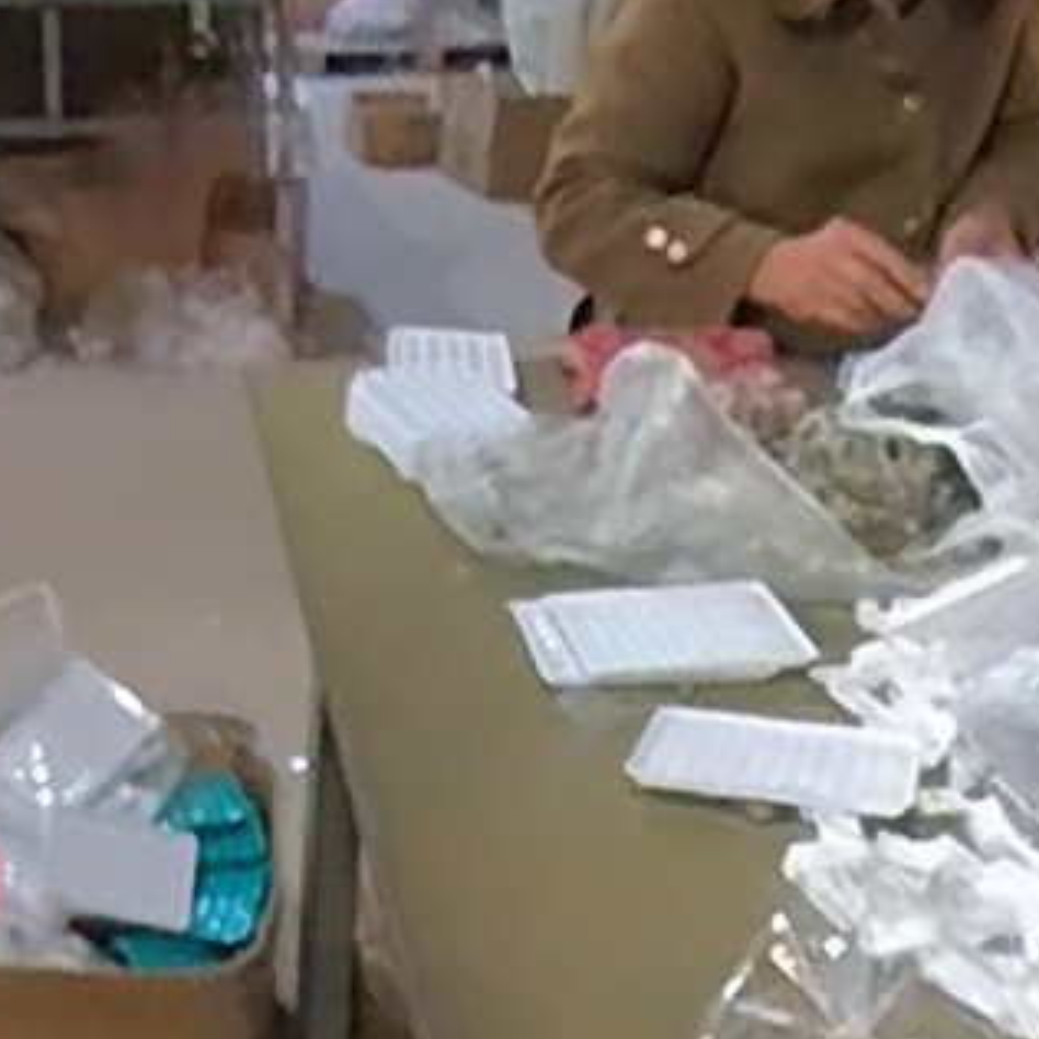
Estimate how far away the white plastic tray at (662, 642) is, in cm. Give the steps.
Edges: (523, 644), (801, 628)
True size ≈ 15.3 cm
Size in the image = √((801 − 523)² + (644 − 628)²) = 278 px
Focal length ≈ 1870 px
Depth = focal length × true size ÷ size in the image = 1870 × 15.3 ÷ 278 = 102.9 cm
